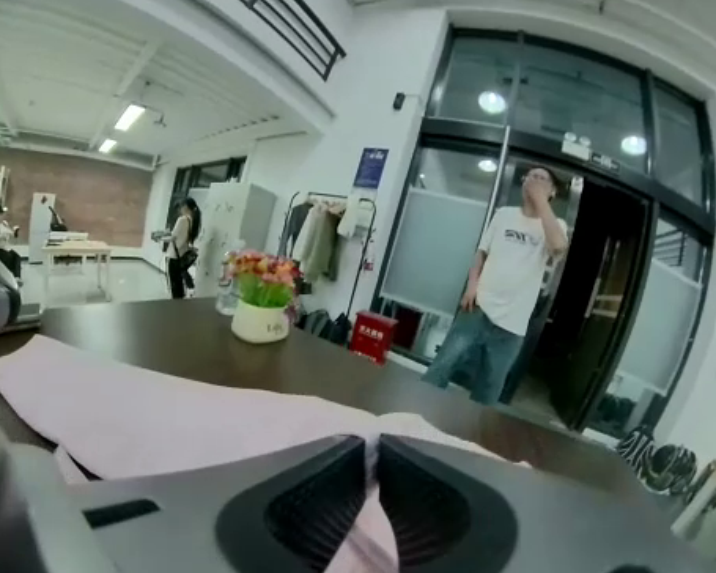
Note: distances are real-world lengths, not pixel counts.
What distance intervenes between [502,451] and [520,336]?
1074mm

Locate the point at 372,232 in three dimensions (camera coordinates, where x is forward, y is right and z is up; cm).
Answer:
(216.8, 12.7, 49.8)

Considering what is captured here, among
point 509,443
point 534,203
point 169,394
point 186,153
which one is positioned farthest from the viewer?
point 186,153

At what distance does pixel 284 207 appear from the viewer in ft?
9.616

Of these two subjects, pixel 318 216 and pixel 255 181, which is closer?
pixel 318 216

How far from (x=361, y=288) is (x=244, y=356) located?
2094 millimetres

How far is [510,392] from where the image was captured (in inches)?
76.97

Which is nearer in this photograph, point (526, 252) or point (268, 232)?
point (526, 252)

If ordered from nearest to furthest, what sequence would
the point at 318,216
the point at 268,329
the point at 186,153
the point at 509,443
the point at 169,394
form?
the point at 169,394 < the point at 509,443 < the point at 268,329 < the point at 318,216 < the point at 186,153

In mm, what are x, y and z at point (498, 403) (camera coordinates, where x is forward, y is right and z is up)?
(1970, 1416, -1153)

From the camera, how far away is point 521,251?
1125 millimetres

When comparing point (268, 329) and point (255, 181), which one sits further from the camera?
point (255, 181)

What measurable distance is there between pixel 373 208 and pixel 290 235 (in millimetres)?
853

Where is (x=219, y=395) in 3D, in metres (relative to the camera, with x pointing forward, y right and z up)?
(0.271, -0.187, -0.140)

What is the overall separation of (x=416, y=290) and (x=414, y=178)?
4.150 ft

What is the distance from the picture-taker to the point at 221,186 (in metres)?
2.865

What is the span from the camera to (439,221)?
7.947 feet

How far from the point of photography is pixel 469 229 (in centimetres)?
227.4

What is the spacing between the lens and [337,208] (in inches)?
84.68

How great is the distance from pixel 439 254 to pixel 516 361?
1.342m

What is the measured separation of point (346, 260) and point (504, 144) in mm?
2012

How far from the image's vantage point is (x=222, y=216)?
282.8cm

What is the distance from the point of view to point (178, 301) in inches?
22.87
